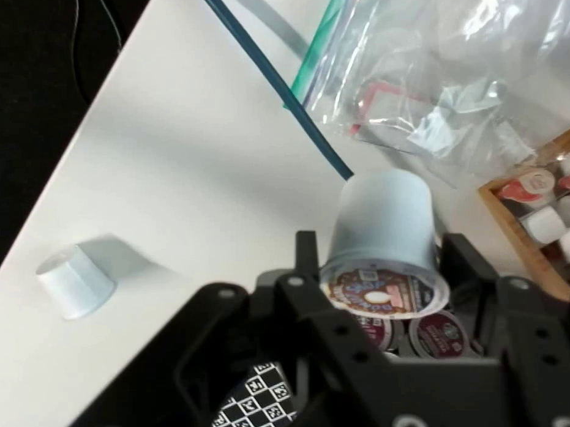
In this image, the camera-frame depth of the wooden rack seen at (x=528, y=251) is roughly 13.8 in.
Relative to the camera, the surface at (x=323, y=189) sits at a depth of 14.7 in.
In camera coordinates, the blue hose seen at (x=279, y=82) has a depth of 11.4 in.
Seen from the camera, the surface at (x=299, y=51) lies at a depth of 12.2 in.
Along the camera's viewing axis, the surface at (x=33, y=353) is 17.5 in out.
